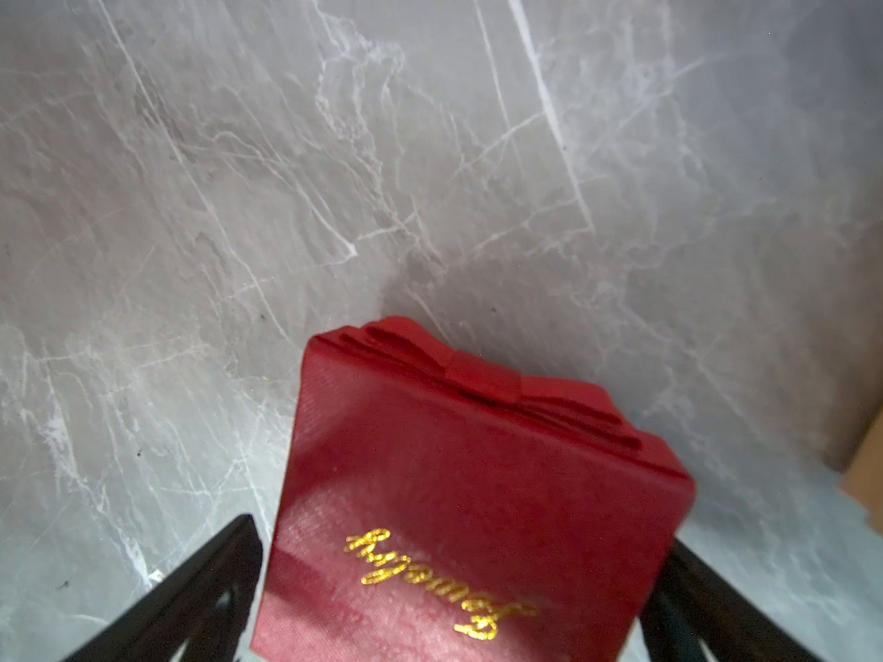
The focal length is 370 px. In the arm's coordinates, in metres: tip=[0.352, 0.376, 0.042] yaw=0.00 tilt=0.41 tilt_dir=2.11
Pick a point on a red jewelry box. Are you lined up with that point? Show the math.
Red jewelry box: at (480, 516)
Spot straight below the gripper: (444, 534)
Error right in the picture ≈ 0.010 m
Error up in the picture ≈ 0.015 m
Picture right, in the arm's axes = (cos(yaw), sin(yaw)) = (cos(0.00), sin(0.00)) = (1.000, 0.000)
Picture up, in the arm's axes = (-sin(yaw), cos(yaw)) = (0.000, 1.000)
Move = error right × picture right + error up × picture up = 0.010 × (1.000, 0.000) + 0.015 × (0.000, 1.000) = (0.010, 0.015) m
Target = tip + move = (0.352, 0.376) + (0.010, 0.015) = (0.362, 0.391) m
Length of the move = √(0.010² + 0.015²) = 0.018 m
Lined up (within 0.02 m)? 0.018 < 0.02, so yes
